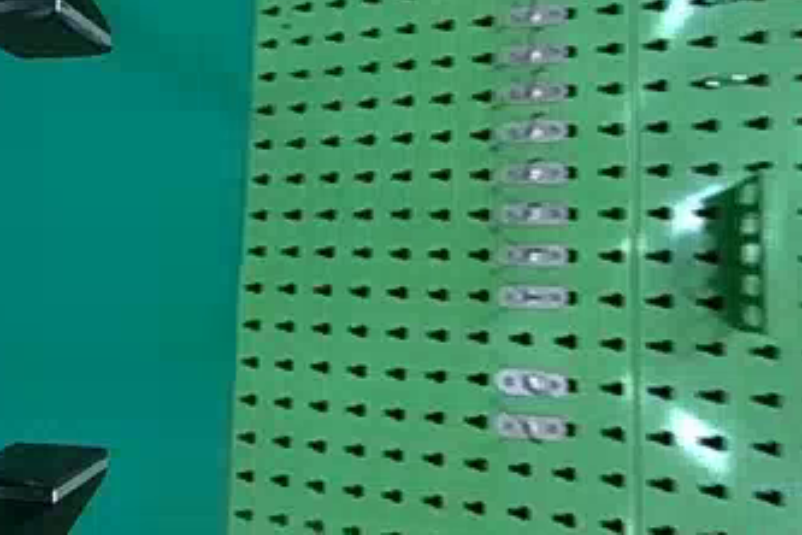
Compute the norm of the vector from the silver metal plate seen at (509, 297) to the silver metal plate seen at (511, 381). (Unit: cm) My estimate is 9.9 cm.
